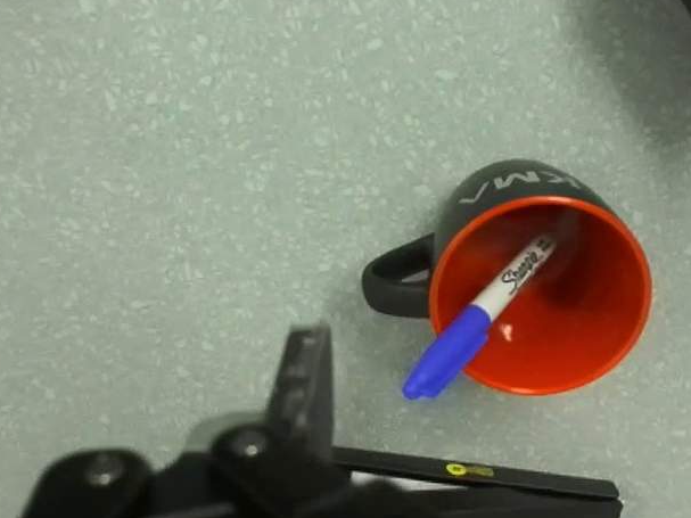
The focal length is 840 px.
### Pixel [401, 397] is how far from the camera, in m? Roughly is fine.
0.45 m

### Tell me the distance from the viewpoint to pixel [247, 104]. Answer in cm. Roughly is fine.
40 cm

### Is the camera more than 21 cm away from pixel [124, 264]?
Yes

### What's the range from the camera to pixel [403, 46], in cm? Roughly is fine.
38 cm

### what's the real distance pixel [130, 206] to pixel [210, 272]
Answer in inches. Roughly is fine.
2 in

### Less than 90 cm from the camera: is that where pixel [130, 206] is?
Yes

